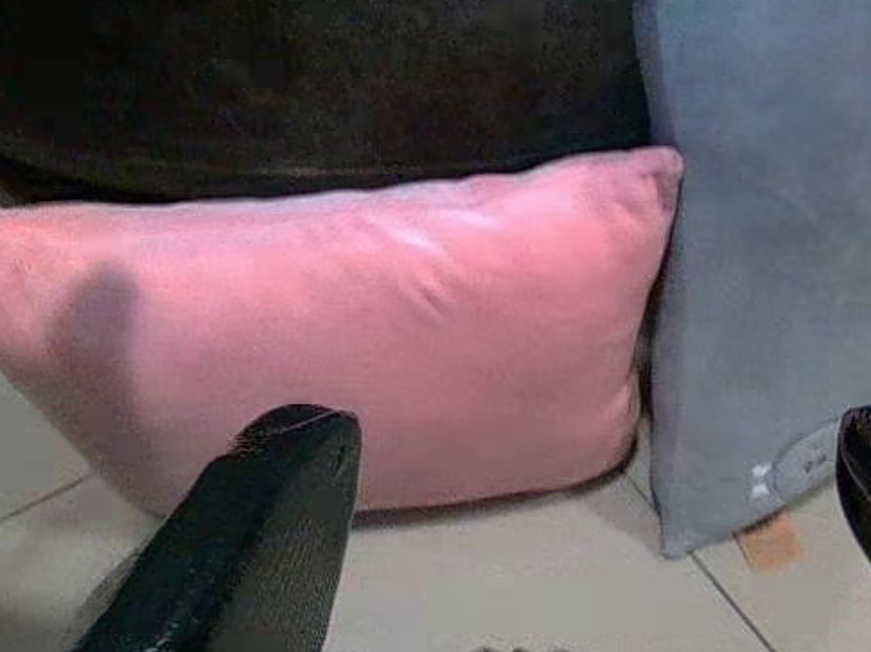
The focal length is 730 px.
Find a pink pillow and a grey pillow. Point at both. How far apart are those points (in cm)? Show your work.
Pink pillow: at (464, 313), depth ≈ 38.1 cm
Grey pillow: at (835, 87), depth ≈ 31.9 cm
Offset across the image ≈ 19.4 cm
Depth offset = 38.1 − 31.9 = 6.2 cm
Total distance = √(offset across the image² + depth offset²) = √(19.4² + 6.2²) = 20.4 cm
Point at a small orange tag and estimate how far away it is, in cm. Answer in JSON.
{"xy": [771, 545], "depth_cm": 52.6}
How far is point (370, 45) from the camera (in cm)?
35.5
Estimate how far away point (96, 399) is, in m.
0.399
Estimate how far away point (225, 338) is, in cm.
37.4
